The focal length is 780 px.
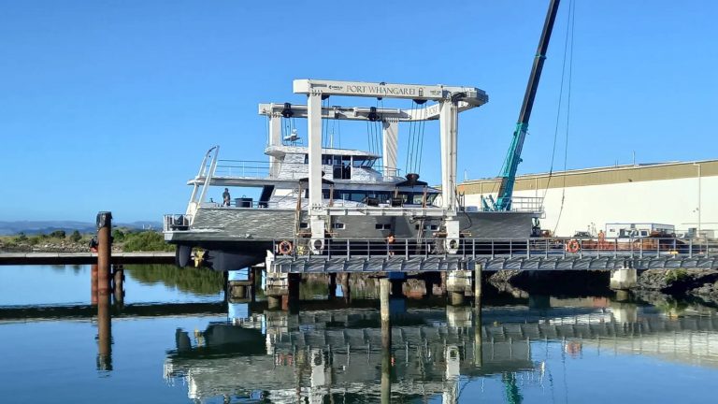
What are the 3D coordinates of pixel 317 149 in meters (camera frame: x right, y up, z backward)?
(-1.71, 2.18, -32.28)

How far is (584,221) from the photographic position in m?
59.1

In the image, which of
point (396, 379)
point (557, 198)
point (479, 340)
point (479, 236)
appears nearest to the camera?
point (396, 379)

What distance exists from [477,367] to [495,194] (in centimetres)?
4441

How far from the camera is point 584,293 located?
39812 mm

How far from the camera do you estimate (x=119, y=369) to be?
22.3 metres

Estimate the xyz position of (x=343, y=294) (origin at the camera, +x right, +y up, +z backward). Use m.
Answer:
(-0.79, -4.69, -39.91)

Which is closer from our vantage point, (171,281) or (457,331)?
(457,331)

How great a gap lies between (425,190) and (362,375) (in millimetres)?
16141

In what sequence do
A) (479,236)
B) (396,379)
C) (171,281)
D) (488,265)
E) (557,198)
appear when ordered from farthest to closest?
(557,198) > (171,281) > (479,236) > (488,265) > (396,379)

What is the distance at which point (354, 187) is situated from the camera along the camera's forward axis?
37.3 meters

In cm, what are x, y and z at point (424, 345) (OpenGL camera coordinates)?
(215, -469, -2559)

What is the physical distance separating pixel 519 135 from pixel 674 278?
35.8 feet

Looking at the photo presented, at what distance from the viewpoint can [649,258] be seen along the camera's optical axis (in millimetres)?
33625

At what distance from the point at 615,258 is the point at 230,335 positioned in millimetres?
16543

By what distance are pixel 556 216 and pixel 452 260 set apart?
31.9 meters

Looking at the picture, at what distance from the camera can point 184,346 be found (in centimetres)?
2594

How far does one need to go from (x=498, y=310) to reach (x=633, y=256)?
622 centimetres

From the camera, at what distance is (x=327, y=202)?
1439 inches

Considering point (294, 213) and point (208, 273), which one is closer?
point (294, 213)

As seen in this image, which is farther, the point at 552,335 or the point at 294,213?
the point at 294,213

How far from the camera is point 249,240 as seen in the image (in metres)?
35.3

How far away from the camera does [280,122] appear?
38.9m
